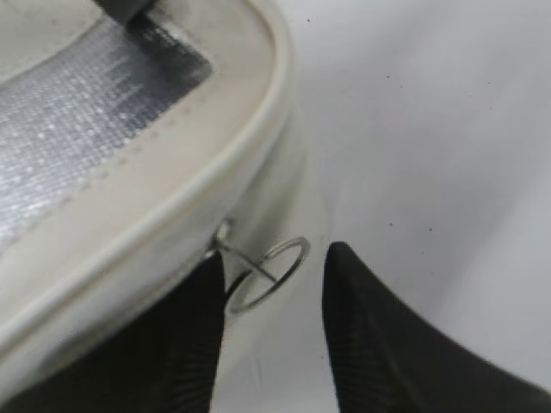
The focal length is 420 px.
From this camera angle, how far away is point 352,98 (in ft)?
0.71

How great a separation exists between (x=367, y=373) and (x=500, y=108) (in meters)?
0.17

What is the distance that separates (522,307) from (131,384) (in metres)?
0.16

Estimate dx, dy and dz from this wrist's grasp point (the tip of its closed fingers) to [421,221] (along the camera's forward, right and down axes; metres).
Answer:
(0.068, 0.065, -0.012)

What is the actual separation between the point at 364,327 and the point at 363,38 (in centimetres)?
18.5

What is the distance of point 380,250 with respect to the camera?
7.44 inches

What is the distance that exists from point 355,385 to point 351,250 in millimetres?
33

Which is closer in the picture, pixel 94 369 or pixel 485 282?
pixel 94 369

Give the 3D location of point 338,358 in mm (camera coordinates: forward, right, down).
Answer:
(102, 15, 40)

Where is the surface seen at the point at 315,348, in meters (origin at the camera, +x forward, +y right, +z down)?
(0.182, 0.016, 0.068)

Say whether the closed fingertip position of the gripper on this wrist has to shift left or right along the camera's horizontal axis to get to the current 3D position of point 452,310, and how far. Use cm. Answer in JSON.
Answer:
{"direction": "right", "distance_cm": 7.3}

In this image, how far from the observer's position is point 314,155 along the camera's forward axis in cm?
21.1

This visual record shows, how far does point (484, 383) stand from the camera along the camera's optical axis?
60mm

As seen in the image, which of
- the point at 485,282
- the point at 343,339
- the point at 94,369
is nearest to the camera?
the point at 94,369

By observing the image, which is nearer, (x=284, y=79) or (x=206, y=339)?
(x=206, y=339)

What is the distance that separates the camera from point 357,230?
19.4 cm

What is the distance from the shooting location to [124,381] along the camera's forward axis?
0.06 meters

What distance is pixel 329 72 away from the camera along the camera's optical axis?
0.23 metres

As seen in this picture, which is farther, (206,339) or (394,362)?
(206,339)

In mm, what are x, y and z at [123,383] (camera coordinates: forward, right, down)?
(62, -22, 28)

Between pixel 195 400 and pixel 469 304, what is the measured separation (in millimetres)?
129

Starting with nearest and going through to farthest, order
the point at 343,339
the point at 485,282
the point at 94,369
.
the point at 94,369 < the point at 343,339 < the point at 485,282

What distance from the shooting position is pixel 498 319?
0.17 metres

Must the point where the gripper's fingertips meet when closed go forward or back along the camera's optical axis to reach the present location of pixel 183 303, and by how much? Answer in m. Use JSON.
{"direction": "back", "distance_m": 0.034}

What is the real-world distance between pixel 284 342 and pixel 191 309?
109 mm

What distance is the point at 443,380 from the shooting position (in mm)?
61

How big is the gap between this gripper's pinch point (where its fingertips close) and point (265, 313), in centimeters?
6.9
